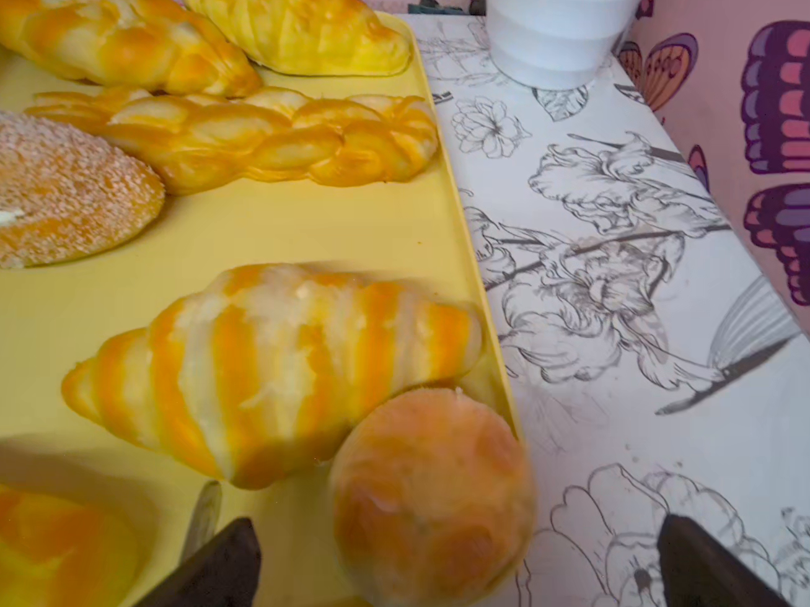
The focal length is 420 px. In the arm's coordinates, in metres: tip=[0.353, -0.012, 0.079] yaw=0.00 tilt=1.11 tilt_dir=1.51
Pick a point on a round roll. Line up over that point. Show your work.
Round roll: pixel (432, 502)
Going straight down, the gripper lands at: (451, 564)
Error right in the picture ≈ -0.007 m
Error up in the picture ≈ 0.015 m
Picture right, in the arm's axes = (cos(yaw), sin(yaw)) = (cos(0.00), sin(0.00)) = (1.000, 0.000)
Picture up, in the arm's axes = (-sin(yaw), cos(yaw)) = (0.000, 1.000)
Move = error right × picture right + error up × picture up = -0.007 × (1.000, 0.000) + 0.015 × (0.000, 1.000) = (-0.007, 0.015) m
Goal = tip + move = (0.353, -0.012) + (-0.007, 0.015) = (0.346, 0.003) m
Length of the move = √((-0.007)² + 0.015²) = 0.017 m
Already lined up (within 0.02 m)? 0.017 < 0.02, so yes
